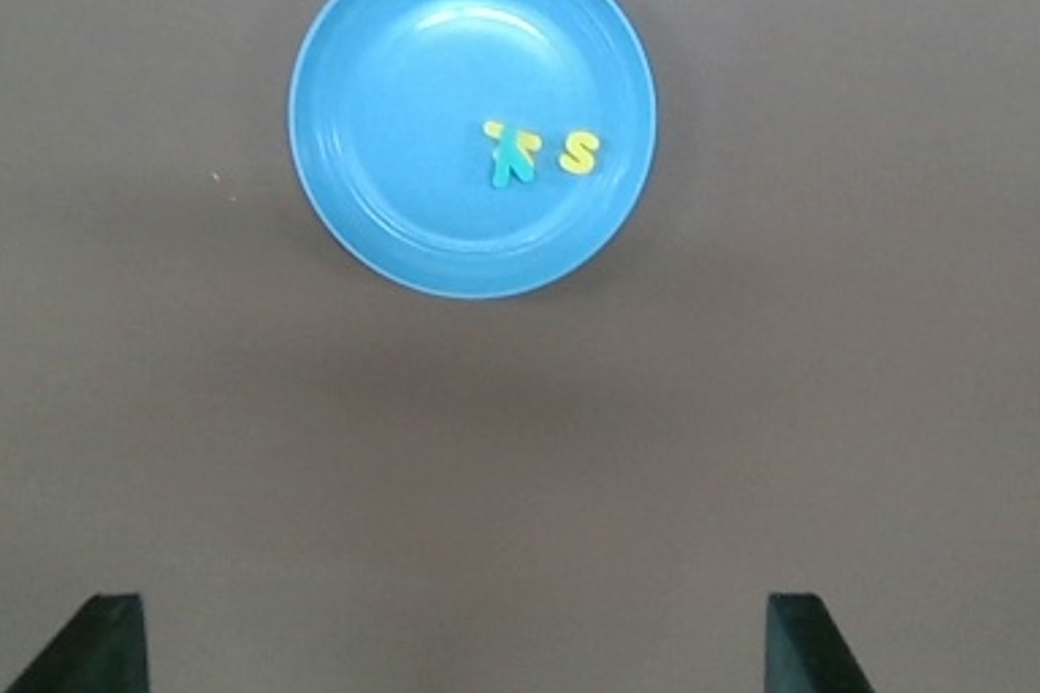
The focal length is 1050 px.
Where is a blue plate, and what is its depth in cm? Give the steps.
Location: (472, 98)
Opposite edges: (291, 116), (654, 116)
Size in the image = 654 − 291 = 363 px
Actual size ≈ 19.6 cm
Distance = focal length × actual size ÷ size in the image = 1050 × 19.6 ÷ 363 = 56.7 cm
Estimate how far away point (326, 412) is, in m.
0.624
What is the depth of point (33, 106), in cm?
58.3
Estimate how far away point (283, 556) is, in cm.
64.2
